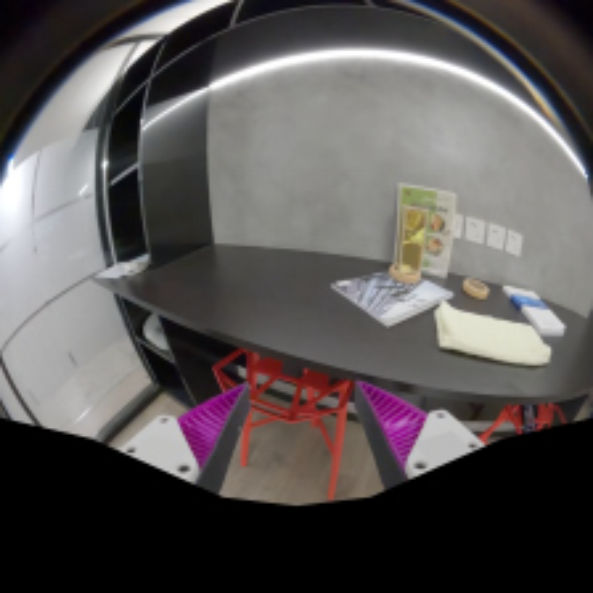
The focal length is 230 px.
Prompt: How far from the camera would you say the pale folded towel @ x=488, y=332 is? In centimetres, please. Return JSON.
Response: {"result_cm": 40.3}

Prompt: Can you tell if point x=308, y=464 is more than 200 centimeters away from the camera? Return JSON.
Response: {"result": false}

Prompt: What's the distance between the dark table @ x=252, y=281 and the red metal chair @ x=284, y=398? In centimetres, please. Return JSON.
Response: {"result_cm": 99.5}

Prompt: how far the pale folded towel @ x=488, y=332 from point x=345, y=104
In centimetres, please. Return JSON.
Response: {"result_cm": 90.3}

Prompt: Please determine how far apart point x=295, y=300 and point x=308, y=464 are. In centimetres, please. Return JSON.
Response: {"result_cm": 97.9}

